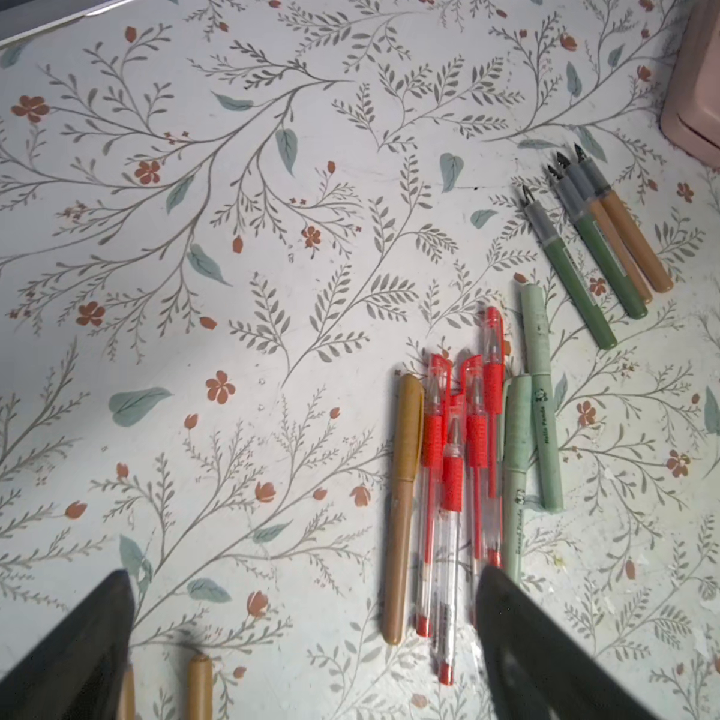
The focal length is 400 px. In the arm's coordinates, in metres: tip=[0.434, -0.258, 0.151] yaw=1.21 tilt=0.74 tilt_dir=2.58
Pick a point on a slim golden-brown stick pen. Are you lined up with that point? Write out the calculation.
Slim golden-brown stick pen: at (407, 428)
Going straight down, the gripper lands at: (259, 521)
Gap right in the image: about 0.084 m
Gap up in the image: about 0.047 m
Image right, in the arm's axes = (cos(yaw), sin(yaw)) = (cos(1.21), sin(1.21)) = (0.353, 0.936)
Image up, in the arm's axes = (-sin(yaw), cos(yaw)) = (-0.936, 0.353)
Move = gap right * image right + gap up * image up = 0.084 * (0.353, 0.936) + 0.047 * (-0.936, 0.353) = (-0.014, 0.095) m
Target = tip + move = (0.434, -0.258) + (-0.014, 0.095) = (0.420, -0.163) m
Distance to move = sqrt((-0.014)^2 + 0.095^2) = 0.096 m
Lined up (within 0.02 m)? 0.096 >= 0.02, so no
